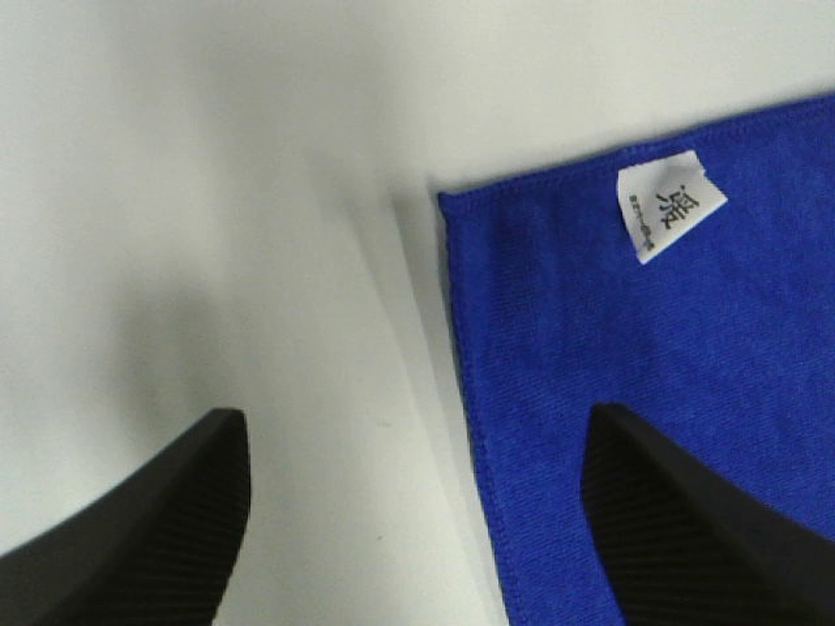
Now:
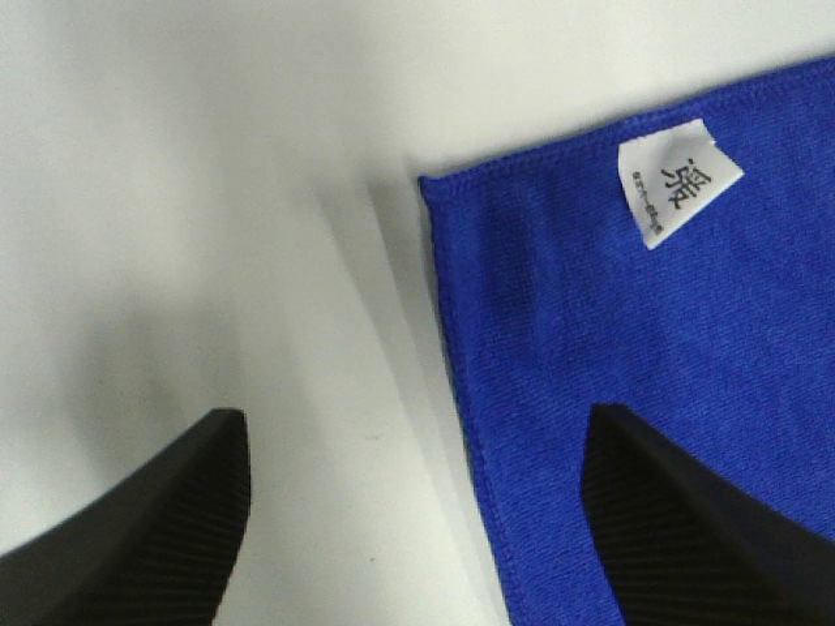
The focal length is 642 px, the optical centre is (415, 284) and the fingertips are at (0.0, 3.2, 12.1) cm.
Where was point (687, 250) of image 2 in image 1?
[678, 267]
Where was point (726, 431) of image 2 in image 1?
[711, 434]
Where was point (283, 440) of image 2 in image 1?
[301, 423]
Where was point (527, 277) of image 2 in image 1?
[531, 285]
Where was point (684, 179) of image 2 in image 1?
[675, 203]
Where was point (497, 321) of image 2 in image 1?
[503, 324]
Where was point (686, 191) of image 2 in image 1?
[677, 213]
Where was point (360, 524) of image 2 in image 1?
[369, 506]
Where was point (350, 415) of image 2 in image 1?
[364, 403]
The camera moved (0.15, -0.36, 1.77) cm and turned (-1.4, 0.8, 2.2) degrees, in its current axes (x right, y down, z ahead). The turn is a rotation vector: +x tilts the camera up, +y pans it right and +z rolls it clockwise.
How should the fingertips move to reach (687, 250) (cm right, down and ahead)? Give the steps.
In image 1: (678, 267)
Lens distortion: small
Corrected for the turn = (678, 267) rotated by (1.4, -0.8, -2.2) degrees = (667, 242)
Shift in x = 667 - 687 = -20 px
Pixels from centre = 667 - 415 = 252 px
Depth = (focal length × move right - pixels from centre × move ahead) / shift = (642 × 0.15 - 252 × 1.77) / (-20) = (96.3 - 446.04) / (-20) = -349.74 / (-20) = 17.5 cm
Right of the camera = (x - centre x) × depth / focal length = (687 - 415) × 17.5 / 642 = 7.4 cm
Down from the camera = (y - centre y) × depth / focal length = (250 - 284) × 17.5 / 642 = -0.9 cm
From the fingertips = (right, down, depth) - fingertips = (7.4, -0.9, 17.5) - (0.0, 3.2, 12.1) = (7.4, -4.1, 5.4) cm
Between the fingers? no
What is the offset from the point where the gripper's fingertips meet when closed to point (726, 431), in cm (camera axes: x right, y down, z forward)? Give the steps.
In image 1: (711, 434)
Lens distortion: small
Corrected for the turn = (711, 434) rotated by (1.4, -0.8, -2.2) degrees = (704, 406)
Shift in y = 406 - 431 = -25 px
Pixels from centre = 406 - 284 = 122 px
Depth = (focal length × move down - pixels from centre × move ahead) / shift = (642 × (-0.36) - 122 × 1.77) / (-25) = (-231.12 - 215.94) / (-25) = -447.06 / (-25) = 17.9 cm
Right of the camera = (x - centre x) × depth / focal length = (726 - 415) × 17.9 / 642 = 8.7 cm
Down from the camera = (y - centre y) × depth / focal length = (431 - 284) × 17.9 / 642 = 4.1 cm
From the fingertips = (right, down, depth) - fingertips = (8.7, 4.1, 17.9) - (0.0, 3.2, 12.1) = (8.7, 0.9, 5.8) cm
Between the fingers? no
